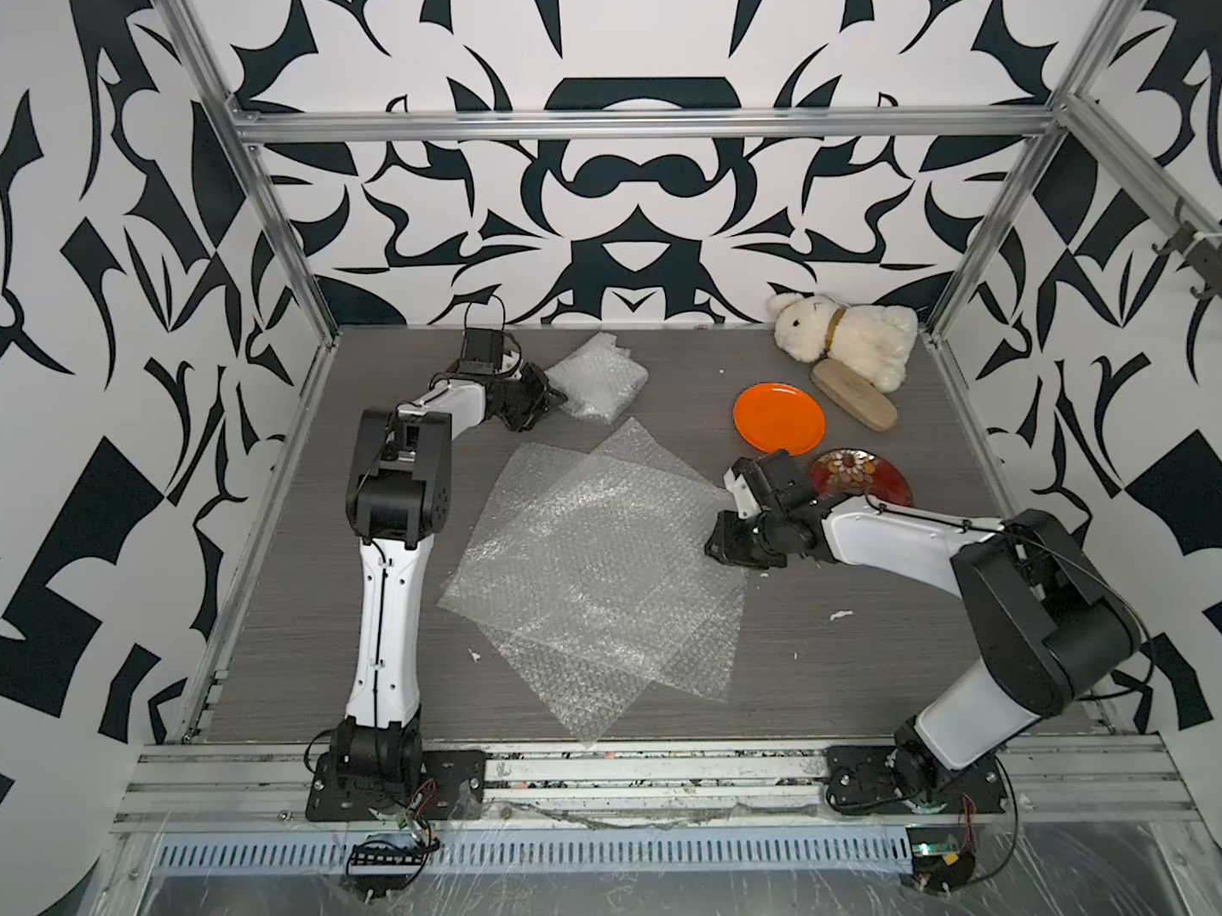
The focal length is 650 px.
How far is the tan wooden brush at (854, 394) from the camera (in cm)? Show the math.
Edges: (811, 365), (897, 422)
Actual size ≈ 16.9 cm
Apparent size = √((897 − 811)² + (422 − 365)²) = 103 px
Depth = focal length × actual size / apparent size = 650 × 16.9 / 103 = 106.7 cm
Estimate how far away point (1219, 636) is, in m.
0.709
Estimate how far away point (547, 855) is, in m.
0.718
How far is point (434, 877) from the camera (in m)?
0.700
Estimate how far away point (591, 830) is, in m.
0.728
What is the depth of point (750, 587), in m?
0.906
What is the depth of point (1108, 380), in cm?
86.0
